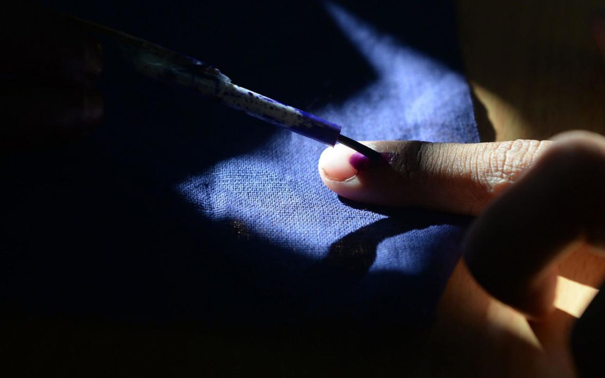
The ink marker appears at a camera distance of 21.1cm.
